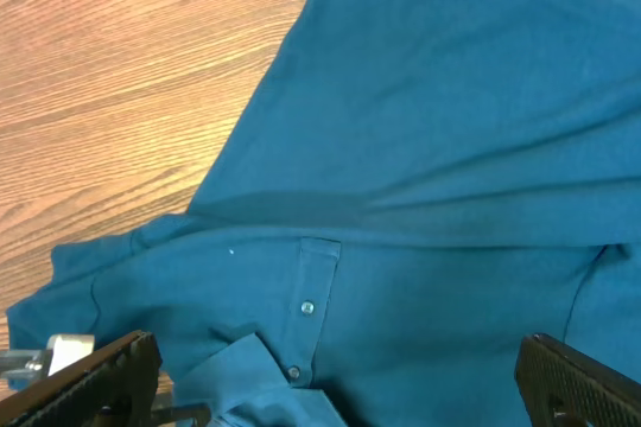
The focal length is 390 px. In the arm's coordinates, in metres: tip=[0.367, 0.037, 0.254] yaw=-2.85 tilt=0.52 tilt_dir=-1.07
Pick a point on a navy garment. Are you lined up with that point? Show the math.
Navy garment: pixel (455, 202)
Spot straight below the gripper: (372, 273)
Error right in the picture ~ 0.072 m
Error up in the picture ~ 0.063 m
Picture right, in the arm's axes = (cos(yaw), sin(yaw)) = (cos(-2.85), sin(-2.85)) = (-0.958, -0.287)
Picture up, in the arm's axes = (-sin(yaw), cos(yaw)) = (0.287, -0.958)
Move = error right * picture right + error up * picture up = 0.072 * (-0.958, -0.287) + 0.063 * (0.287, -0.958) = (-0.051, -0.081) m
Target = tip + move = (0.367, 0.037) + (-0.051, -0.081) = (0.316, -0.044) m
Distance to move = sqrt((-0.051)**2 + (-0.081)**2) = 0.096 m
Lined up (within 0.02 m)? 0.096 >= 0.02, so no
